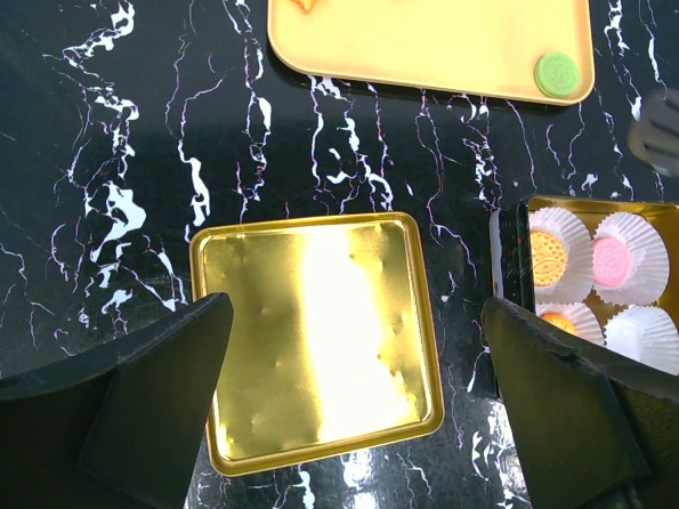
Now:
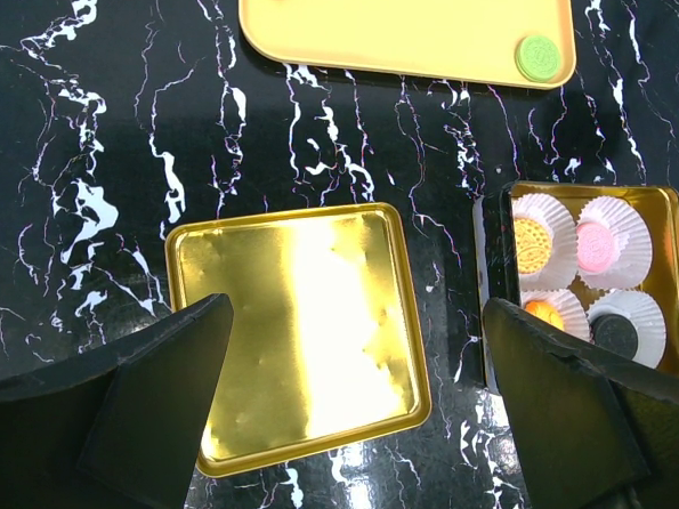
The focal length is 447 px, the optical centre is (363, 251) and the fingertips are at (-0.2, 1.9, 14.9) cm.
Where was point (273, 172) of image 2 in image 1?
[295, 180]
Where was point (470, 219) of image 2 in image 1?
[487, 231]
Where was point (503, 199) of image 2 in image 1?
[520, 211]
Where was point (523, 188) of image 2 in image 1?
[540, 202]
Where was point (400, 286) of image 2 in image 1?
[416, 295]
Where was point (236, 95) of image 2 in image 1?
[262, 105]
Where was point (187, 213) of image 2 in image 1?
[212, 217]
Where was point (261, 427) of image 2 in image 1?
[276, 429]
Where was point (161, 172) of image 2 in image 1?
[188, 177]
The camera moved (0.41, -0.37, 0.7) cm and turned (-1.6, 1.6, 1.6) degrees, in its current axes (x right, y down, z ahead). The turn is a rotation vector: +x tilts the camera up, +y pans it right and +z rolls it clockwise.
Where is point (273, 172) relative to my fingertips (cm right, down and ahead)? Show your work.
Match in image 1: (295, 180)
Lens distortion: small
Without the rotation = (295, 180) rotated by (1.6, -1.6, -1.6) degrees = (280, 169)
Shift in x = 280 - 273 = 7 px, too small to triangulate
Depth by eye ≈ 34.3 cm
Right of the camera = (x - centre x) × depth / focal length = (273 - 363) × 34.3 / 447 = -6.9 cm
Down from the camera = (y - centre y) × depth / focal length = (172 - 251) × 34.3 / 447 = -6.1 cm
From the fingertips = (right, down, depth) - fingertips = (-6.9, -6.1, 34.3) - (-0.2, 1.9, 14.9) = (-6.7, -8.0, 19.4) cm
Between the fingers? no
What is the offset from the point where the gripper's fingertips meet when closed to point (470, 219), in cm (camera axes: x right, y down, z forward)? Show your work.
Match in image 1: (487, 231)
Lens distortion: small
Without the rotation = (487, 231) rotated by (1.6, -1.6, -1.6) degrees = (473, 215)
Shift in y = 215 - 219 = -4 px, too small to triangulate
Depth by eye ≈ 38.3 cm
Right of the camera = (x - centre x) × depth / focal length = (470 - 363) × 38.3 / 447 = 9.2 cm
Down from the camera = (y - centre y) × depth / focal length = (219 - 251) × 38.3 / 447 = -2.7 cm
From the fingertips = (right, down, depth) - fingertips = (9.2, -2.7, 38.3) - (-0.2, 1.9, 14.9) = (9.4, -4.6, 23.4) cm
Between the fingers? no
